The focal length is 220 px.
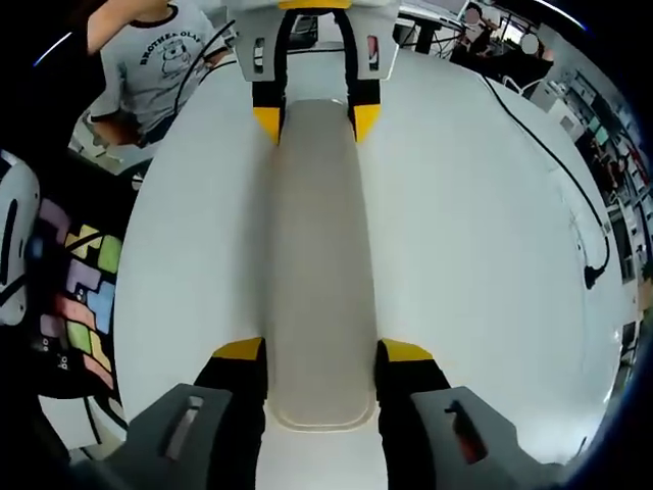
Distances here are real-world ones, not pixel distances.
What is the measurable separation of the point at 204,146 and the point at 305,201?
156 millimetres

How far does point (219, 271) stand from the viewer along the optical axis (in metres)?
0.137

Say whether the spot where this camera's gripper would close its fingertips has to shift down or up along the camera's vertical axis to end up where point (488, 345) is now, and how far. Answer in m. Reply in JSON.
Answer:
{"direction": "down", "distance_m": 0.021}

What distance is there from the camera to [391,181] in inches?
6.38

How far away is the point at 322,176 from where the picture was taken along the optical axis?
4.64 inches

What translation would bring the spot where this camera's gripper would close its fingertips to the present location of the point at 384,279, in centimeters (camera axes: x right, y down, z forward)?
(2.8, -3.3, 0.7)

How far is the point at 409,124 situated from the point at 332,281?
194 millimetres

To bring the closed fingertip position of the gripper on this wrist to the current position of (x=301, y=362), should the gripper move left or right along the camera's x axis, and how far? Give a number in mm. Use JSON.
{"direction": "left", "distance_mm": 21}

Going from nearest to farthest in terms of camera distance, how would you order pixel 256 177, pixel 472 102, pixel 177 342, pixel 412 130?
pixel 177 342 < pixel 256 177 < pixel 412 130 < pixel 472 102

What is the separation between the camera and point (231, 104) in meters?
0.209

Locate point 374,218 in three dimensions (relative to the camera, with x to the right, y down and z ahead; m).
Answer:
(0.036, -0.018, 0.150)

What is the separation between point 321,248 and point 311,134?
82 mm

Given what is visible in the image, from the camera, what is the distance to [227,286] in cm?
13.3

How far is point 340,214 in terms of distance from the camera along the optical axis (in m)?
0.110

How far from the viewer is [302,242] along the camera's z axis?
104 mm

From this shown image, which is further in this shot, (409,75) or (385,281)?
(409,75)

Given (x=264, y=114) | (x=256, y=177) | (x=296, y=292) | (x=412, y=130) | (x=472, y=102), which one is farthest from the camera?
(x=472, y=102)

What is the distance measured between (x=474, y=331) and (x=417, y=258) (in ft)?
0.238

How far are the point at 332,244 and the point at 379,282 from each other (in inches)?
1.94

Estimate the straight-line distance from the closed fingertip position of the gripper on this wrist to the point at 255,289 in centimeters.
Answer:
6.2

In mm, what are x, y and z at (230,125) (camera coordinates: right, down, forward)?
(-102, -131, 192)

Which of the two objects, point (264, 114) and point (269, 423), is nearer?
point (269, 423)

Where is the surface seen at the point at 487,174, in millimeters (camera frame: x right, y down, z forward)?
(173, -75, 170)

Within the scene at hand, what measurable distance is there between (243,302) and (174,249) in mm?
76

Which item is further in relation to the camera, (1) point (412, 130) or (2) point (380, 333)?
(1) point (412, 130)

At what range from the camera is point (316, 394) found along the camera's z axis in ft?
0.261

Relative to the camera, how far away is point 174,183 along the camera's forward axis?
166 millimetres
